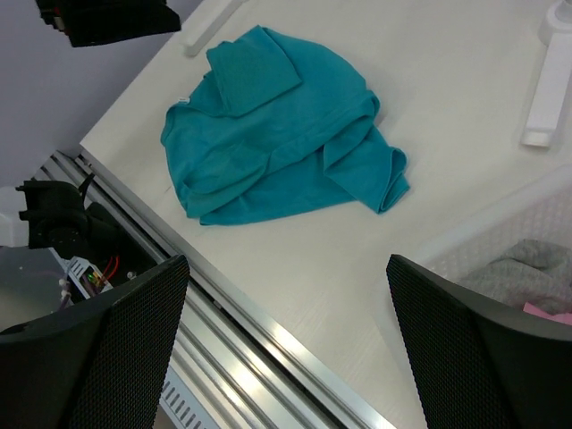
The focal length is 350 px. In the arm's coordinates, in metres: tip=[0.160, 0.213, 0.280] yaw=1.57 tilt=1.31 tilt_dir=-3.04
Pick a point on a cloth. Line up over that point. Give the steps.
Cloth: at (274, 138)
Where the gripper would land: (376, 331)
Offset right in the picture ≈ -0.118 m
Offset up in the picture ≈ 0.280 m
Picture right, in the arm's axes = (cos(yaw), sin(yaw)) = (cos(1.57), sin(1.57)) = (0.001, 1.000)
Picture up, in the arm's axes = (-sin(yaw), cos(yaw)) = (-1.000, 0.001)
Move = offset right · picture right + offset up · picture up = -0.118 · (0.001, 1.000) + 0.280 · (-1.000, 0.001) = (-0.280, -0.118) m
Target = tip + move = (0.160, 0.213) + (-0.280, -0.118) = (-0.120, 0.095) m
Length of the move = √((-0.280)² + (-0.118)²) = 0.304 m
Lined up to begin with (within 0.02 m)? 0.304 ≥ 0.02, so no
